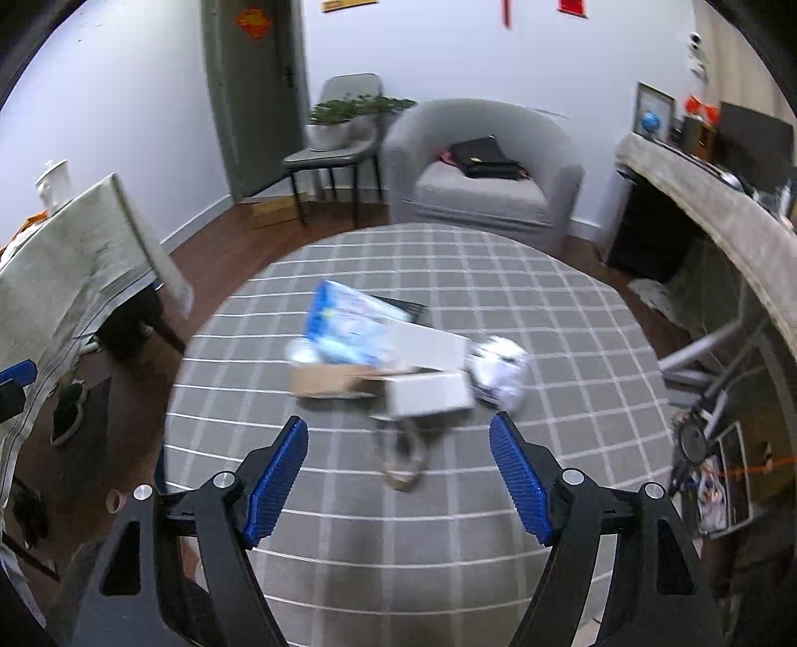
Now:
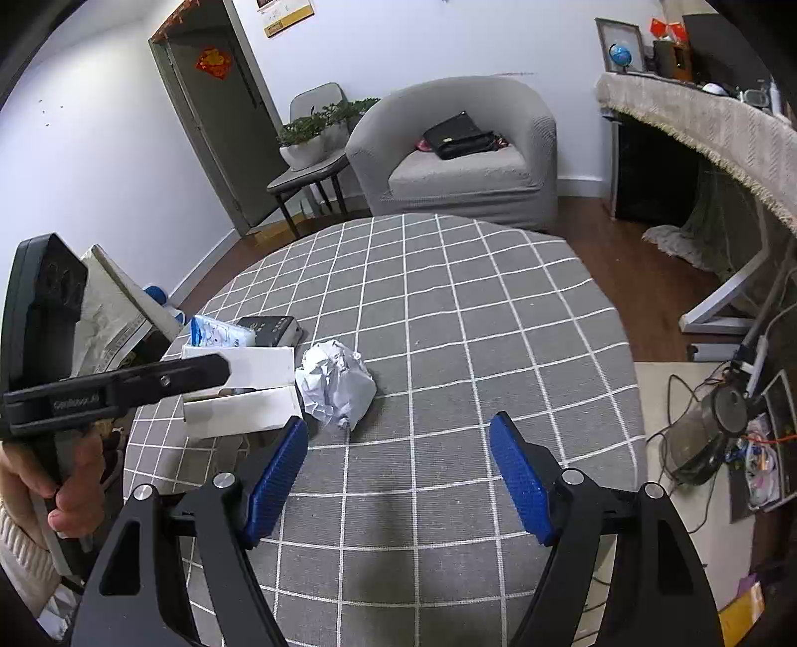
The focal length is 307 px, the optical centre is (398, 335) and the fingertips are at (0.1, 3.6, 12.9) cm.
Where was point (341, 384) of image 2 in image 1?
[521, 380]
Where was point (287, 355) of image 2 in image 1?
[458, 341]
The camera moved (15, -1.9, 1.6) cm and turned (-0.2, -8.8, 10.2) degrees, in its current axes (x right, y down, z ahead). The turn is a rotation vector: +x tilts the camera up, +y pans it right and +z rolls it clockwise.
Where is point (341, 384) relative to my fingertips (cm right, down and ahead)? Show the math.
Match in image 1: (521, 380)
Lens distortion: small
Without the rotation = (521, 380) rotated by (0.2, 8.8, -10.2) degrees = (586, 354)
Shift in x = 586 - 341 = 245 px
Pixels from centre = 586 - 398 = 188 px
Depth = (focal length · move right - pixels from centre · move ahead) / shift = (307 · 15 - 188 · 1.6) / 245 = (4605 - 300.8) / 245 = 4304.2 / 245 = 17.6 cm
Right of the camera = (x - centre x) · depth / focal length = (341 - 398) · 17.6 / 307 = -3.3 cm
Down from the camera = (y - centre y) · depth / focal length = (384 - 335) · 17.6 / 307 = 2.8 cm
Offset = (right, down, depth) - fingertips = (-3.3, 2.8, 17.6) - (0.1, 3.6, 12.9) = (-3.4, -0.8, 4.7) cm
Would closing now pinch that exact spot? no
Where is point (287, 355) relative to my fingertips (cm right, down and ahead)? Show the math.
Match in image 1: (458, 341)
Lens distortion: small
Without the rotation = (458, 341) rotated by (0.2, 8.8, -10.2) degrees = (509, 325)
Shift in x = 509 - 287 = 222 px
Pixels from centre = 509 - 398 = 111 px
Depth = (focal length · move right - pixels from centre · move ahead) / shift = (307 · 15 - 111 · 1.6) / 222 = (4605 - 177.6) / 222 = 4427.4 / 222 = 19.9 cm
Right of the camera ≈ -7.6 cm
Down from the camera ≈ 1.4 cm
Offset = (right, down, depth) - fingertips = (-7.6, 1.4, 19.9) - (0.1, 3.6, 12.9) = (-7.7, -2.2, 7.0) cm
Would closing now pinch that exact spot? no
